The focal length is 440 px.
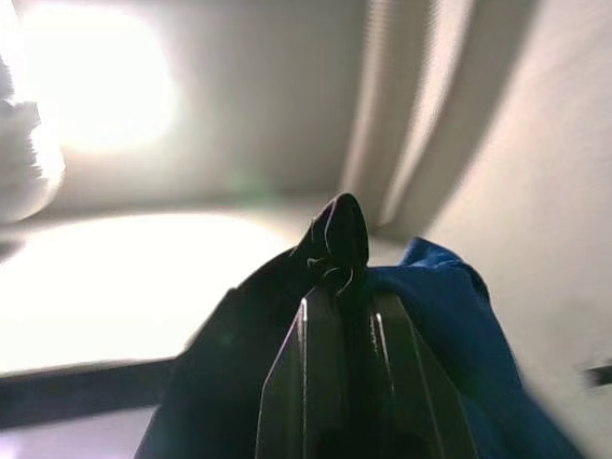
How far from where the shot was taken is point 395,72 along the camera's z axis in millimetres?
917

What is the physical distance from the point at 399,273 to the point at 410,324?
1.11 inches

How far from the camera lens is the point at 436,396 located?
0.07 meters

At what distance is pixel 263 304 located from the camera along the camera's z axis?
10.9cm

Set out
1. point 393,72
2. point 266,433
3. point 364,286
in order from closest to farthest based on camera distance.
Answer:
point 266,433, point 364,286, point 393,72

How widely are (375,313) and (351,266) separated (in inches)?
0.66

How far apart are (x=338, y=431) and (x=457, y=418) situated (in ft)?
0.06

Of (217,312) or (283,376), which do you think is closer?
(283,376)

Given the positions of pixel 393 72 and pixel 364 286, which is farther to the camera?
pixel 393 72

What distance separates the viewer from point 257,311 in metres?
0.11

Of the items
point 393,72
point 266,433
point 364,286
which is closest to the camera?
point 266,433

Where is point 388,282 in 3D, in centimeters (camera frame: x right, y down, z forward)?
(2.0, 1.3, 10.6)

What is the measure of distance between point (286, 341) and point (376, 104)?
3.250 feet

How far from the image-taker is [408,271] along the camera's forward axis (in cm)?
11.3

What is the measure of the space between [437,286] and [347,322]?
0.03 meters

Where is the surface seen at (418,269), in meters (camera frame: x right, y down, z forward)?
(0.030, 0.011, 0.116)

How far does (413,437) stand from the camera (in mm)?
65

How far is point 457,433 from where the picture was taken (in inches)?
2.63

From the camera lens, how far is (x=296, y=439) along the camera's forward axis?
0.215ft

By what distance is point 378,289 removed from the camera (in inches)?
3.89

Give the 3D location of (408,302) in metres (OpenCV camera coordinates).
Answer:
(0.025, 0.018, 0.107)
